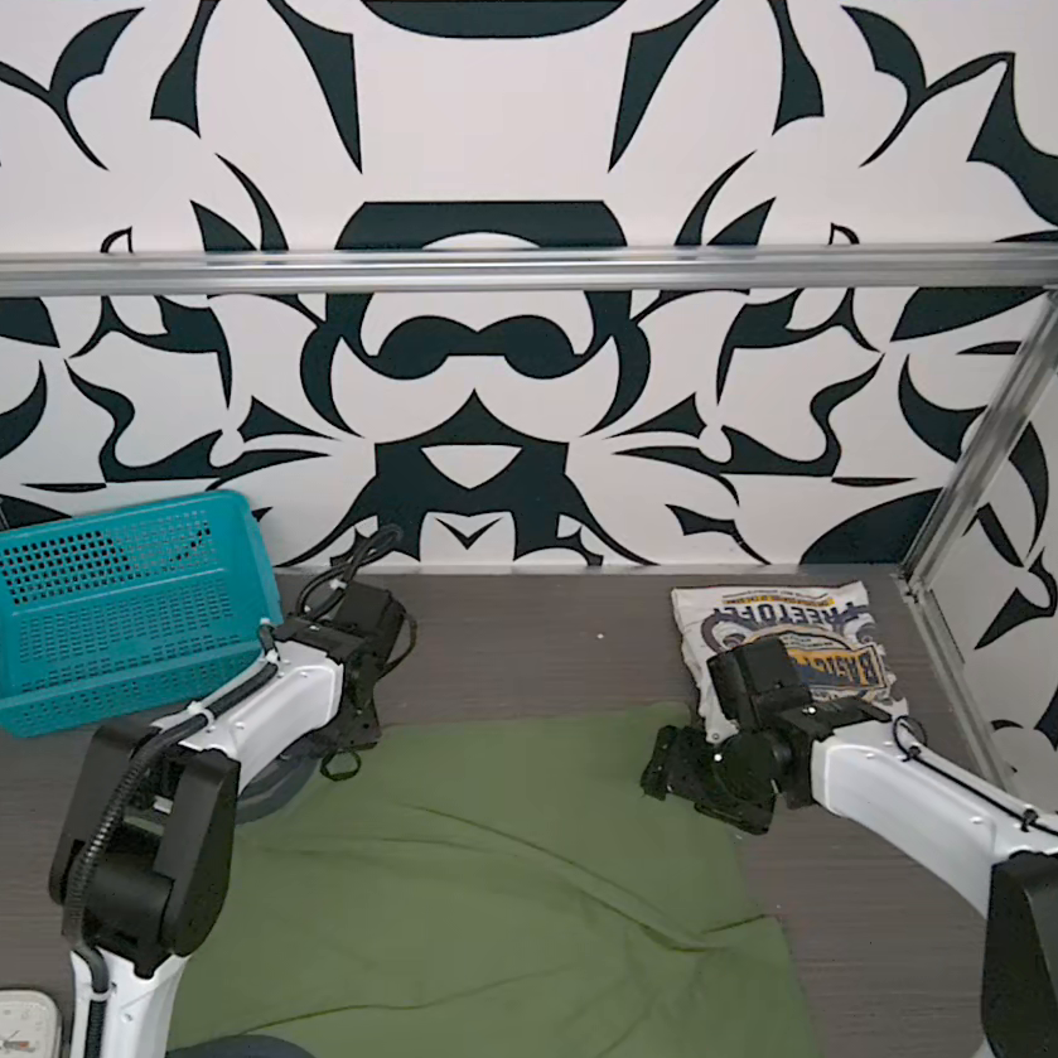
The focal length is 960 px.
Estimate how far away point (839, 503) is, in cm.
120.2
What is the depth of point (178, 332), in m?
1.019
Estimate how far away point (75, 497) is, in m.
1.178
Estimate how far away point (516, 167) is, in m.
0.895
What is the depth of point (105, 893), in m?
0.564
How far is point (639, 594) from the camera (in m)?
1.275
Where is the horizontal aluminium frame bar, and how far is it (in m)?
(637, 270), 0.945 m
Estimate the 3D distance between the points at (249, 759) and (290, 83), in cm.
60.6
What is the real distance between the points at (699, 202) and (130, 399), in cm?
64.3
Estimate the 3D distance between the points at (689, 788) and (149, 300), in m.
0.729
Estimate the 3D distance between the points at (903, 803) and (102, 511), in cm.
93.9
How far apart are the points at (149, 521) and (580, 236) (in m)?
0.596
